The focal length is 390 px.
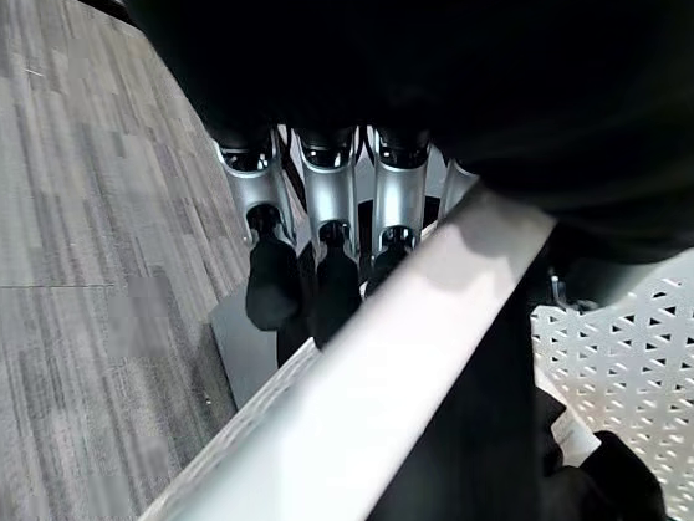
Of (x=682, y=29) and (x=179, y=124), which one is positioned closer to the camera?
(x=682, y=29)

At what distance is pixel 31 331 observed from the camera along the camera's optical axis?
2.218ft

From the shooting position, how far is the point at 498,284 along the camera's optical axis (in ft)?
0.223

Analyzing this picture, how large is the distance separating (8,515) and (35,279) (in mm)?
375

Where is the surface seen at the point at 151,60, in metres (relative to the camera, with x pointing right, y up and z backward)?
(-0.584, 0.599, -1.247)

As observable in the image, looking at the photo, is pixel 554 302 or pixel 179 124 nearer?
pixel 554 302

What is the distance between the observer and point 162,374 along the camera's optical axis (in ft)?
2.531

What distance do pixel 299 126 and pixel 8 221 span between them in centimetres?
89.8

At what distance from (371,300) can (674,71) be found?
0.051 meters

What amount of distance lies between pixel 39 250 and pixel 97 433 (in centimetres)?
35.2

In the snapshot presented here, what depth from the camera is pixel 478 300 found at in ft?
0.217

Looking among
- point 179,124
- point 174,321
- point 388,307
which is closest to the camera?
point 388,307

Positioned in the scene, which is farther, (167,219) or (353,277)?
(167,219)

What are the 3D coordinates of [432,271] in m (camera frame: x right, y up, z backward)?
(0.015, -0.002, -0.067)

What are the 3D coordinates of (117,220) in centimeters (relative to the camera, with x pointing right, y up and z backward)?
(-49.7, 8.5, -89.3)

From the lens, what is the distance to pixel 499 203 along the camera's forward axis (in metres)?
0.074

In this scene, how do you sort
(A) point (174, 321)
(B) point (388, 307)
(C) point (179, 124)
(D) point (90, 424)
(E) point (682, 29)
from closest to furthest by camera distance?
(E) point (682, 29), (B) point (388, 307), (D) point (90, 424), (A) point (174, 321), (C) point (179, 124)

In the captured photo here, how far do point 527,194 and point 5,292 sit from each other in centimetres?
85.7

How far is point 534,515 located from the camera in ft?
0.229

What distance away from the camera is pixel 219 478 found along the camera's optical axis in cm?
5.0

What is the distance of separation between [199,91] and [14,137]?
3.368 feet

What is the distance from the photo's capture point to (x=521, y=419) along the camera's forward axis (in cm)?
7.4

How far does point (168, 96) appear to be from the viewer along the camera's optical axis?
1.216 meters
